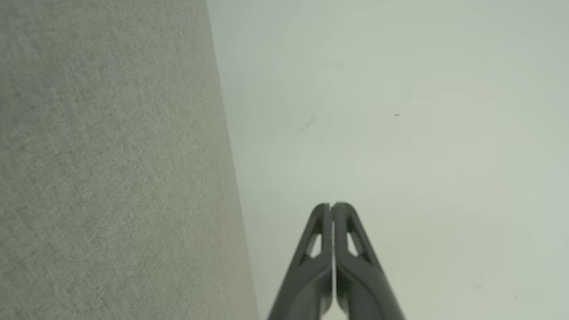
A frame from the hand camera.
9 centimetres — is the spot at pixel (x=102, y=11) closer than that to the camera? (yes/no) No
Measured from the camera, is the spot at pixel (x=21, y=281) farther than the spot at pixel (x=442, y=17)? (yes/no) No
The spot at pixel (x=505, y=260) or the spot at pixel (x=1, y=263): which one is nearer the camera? spot at pixel (x=1, y=263)
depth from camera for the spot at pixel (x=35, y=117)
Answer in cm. 14.5
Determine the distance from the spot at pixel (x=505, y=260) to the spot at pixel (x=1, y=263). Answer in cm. 76.6
